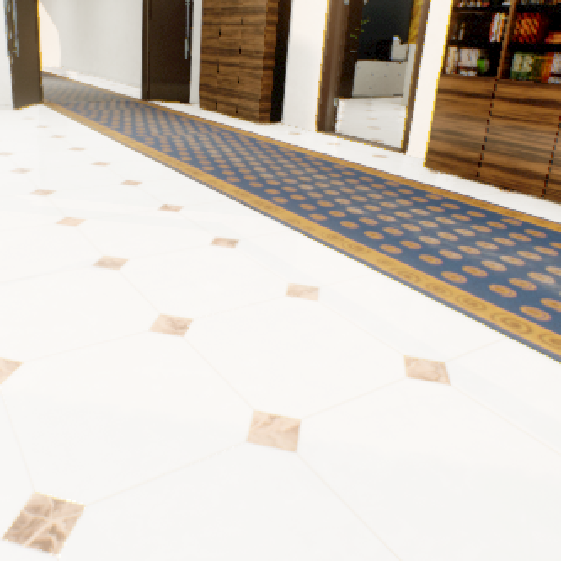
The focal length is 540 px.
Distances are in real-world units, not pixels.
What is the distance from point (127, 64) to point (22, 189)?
9.29 meters

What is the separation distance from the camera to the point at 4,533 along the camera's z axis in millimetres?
1396

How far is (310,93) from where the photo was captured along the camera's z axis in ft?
24.1

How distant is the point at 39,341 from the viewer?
7.10 ft

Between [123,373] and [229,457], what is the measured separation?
1.84 feet

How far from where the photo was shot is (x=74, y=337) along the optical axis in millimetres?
2218

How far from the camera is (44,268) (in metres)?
2.76

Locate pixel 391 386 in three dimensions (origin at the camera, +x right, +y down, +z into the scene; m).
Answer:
(0.39, 0.38, 2.19)

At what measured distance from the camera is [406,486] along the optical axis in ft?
5.75

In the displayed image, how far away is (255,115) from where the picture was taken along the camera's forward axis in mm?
7738

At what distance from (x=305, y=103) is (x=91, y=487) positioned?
6.73 meters

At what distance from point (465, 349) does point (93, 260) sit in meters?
1.91

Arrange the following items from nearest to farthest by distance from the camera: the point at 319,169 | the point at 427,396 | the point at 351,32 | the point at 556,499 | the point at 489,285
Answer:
the point at 556,499 → the point at 427,396 → the point at 489,285 → the point at 319,169 → the point at 351,32

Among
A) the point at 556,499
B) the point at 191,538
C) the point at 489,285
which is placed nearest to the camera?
the point at 191,538

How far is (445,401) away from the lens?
2.15 metres

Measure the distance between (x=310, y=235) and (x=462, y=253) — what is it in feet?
3.01

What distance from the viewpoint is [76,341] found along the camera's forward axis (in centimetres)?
220

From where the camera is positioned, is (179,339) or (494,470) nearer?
(494,470)

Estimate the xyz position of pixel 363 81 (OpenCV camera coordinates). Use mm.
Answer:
(1765, -4446, 11801)

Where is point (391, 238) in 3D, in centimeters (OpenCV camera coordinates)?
(69, -30, 367)

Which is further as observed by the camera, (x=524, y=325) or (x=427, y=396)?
(x=524, y=325)

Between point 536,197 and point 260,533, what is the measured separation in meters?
4.32
